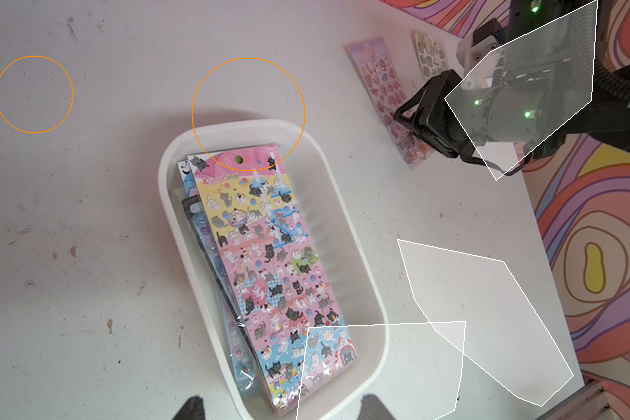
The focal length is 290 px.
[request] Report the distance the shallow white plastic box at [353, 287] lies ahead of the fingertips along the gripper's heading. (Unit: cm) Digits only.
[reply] 18.4
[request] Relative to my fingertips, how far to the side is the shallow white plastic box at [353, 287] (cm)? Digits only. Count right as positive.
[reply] 7.6
